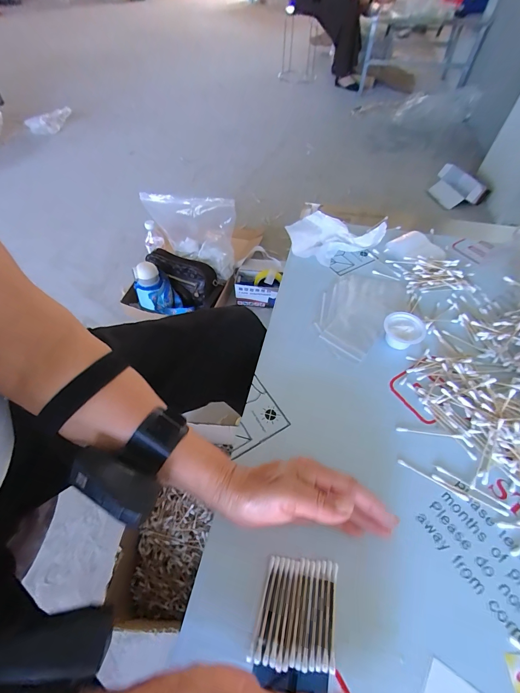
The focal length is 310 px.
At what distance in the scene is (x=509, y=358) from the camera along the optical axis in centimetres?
40.9

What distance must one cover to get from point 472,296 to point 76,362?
1.785 feet

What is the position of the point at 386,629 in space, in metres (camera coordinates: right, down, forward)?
(0.108, 0.240, 0.260)

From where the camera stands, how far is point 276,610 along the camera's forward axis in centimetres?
26.8

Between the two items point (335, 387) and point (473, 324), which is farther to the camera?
point (473, 324)

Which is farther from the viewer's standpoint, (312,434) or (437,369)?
(437,369)

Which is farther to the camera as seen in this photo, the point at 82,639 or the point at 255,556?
the point at 255,556

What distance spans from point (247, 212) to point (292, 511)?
1442 mm

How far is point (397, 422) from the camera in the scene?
36.6cm

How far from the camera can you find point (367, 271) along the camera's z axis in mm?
520

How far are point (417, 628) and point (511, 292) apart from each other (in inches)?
18.53

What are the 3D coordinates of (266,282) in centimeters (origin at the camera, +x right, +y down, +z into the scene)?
(2.0, -20.9, 99.3)

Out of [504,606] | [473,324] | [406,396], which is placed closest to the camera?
[504,606]

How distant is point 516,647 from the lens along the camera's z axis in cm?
25.2

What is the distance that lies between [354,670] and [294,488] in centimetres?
15.1

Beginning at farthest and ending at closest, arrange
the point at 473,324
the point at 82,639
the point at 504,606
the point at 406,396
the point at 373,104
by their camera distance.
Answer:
the point at 373,104 > the point at 473,324 > the point at 406,396 > the point at 504,606 > the point at 82,639

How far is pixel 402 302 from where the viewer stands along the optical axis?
1.559 ft

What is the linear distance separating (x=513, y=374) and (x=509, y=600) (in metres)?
0.252

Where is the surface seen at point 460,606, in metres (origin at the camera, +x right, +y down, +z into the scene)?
(0.177, 0.229, 0.269)

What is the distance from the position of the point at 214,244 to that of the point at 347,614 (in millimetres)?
949

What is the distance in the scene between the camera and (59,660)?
0.608ft

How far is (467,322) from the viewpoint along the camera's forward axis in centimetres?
44.4

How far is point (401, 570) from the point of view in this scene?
284mm
